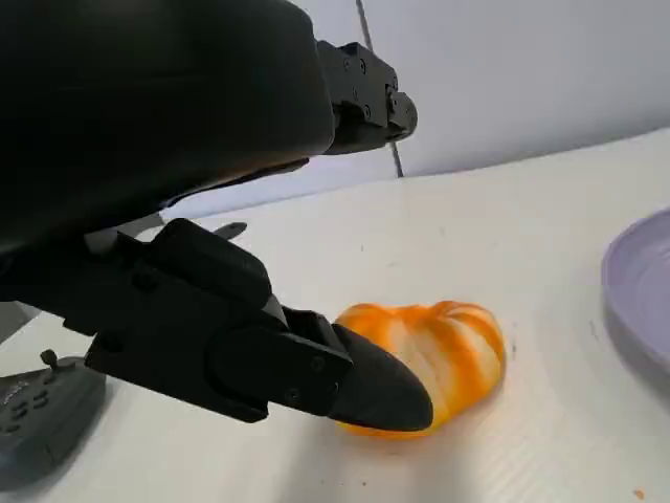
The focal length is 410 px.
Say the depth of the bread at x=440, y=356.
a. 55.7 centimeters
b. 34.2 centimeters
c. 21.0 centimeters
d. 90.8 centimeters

c

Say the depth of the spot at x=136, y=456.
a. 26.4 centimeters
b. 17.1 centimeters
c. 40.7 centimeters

a

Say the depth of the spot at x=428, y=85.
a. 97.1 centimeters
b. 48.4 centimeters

b

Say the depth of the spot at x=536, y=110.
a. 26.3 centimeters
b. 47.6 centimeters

b

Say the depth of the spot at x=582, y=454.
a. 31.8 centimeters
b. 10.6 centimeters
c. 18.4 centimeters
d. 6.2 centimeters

c

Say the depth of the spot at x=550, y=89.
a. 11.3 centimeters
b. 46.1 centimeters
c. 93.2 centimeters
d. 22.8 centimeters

b

